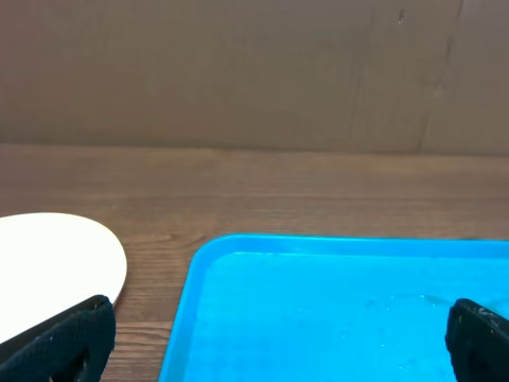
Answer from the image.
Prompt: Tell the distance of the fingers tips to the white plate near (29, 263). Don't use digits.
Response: three hundred thirty-six millimetres

